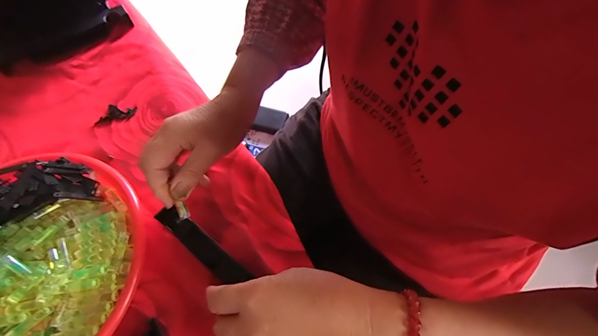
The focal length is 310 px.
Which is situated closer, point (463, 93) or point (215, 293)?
point (463, 93)

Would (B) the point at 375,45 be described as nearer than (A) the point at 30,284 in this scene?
Yes

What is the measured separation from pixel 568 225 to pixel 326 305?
155mm

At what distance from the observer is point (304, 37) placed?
0.360 metres

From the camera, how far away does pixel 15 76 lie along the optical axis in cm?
45.1

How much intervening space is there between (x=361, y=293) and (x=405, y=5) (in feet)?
0.650

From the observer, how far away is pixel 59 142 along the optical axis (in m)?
0.413

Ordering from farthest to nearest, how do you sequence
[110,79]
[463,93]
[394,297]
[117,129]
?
[110,79] → [117,129] → [394,297] → [463,93]

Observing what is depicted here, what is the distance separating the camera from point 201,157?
307 millimetres

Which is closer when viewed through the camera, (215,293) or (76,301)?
(215,293)

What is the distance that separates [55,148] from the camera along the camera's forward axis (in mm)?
405

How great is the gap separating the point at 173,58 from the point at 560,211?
1.708 ft

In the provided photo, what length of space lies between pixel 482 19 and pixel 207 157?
246mm

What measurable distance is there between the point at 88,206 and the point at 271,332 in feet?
0.862

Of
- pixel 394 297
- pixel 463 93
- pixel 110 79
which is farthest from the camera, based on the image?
pixel 110 79

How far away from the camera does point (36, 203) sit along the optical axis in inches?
12.98

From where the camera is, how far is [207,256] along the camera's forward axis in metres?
0.342

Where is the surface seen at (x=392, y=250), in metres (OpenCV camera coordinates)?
(0.112, 0.099, 0.374)

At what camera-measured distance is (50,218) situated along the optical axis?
0.343 metres

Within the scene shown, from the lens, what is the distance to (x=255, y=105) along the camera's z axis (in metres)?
0.334

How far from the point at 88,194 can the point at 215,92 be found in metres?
2.533

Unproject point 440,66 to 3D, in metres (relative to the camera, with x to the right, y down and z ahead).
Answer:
(0.085, -0.061, 0.188)

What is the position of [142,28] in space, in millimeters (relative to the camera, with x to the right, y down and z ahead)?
(-260, -233, 517)
